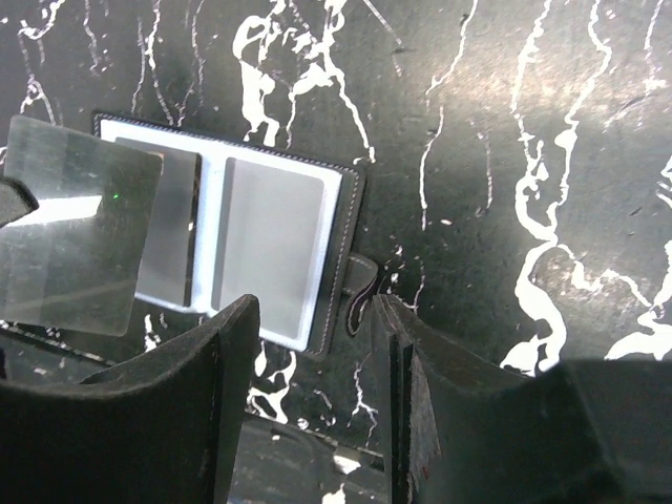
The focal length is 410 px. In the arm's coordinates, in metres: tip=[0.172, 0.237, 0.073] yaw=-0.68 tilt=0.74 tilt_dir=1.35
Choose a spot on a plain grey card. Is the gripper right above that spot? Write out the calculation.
Plain grey card: pixel (70, 256)
Going straight down, the gripper lands at: (361, 264)
Gap right in the picture ≈ -0.103 m
Gap up in the picture ≈ 0.009 m
Picture right, in the arm's axes = (cos(yaw), sin(yaw)) = (cos(-0.68), sin(-0.68)) = (0.778, -0.629)
Picture up, in the arm's axes = (-sin(yaw), cos(yaw)) = (0.629, 0.778)
Move = gap right × picture right + gap up × picture up = -0.103 × (0.778, -0.629) + 0.009 × (0.629, 0.778) = (-0.074, 0.072) m
Goal = tip + move = (0.172, 0.237) + (-0.074, 0.072) = (0.098, 0.309) m
Distance to move = √((-0.074)² + 0.072²) = 0.103 m
Lined up (within 0.02 m)? 0.103 ≥ 0.02, so no
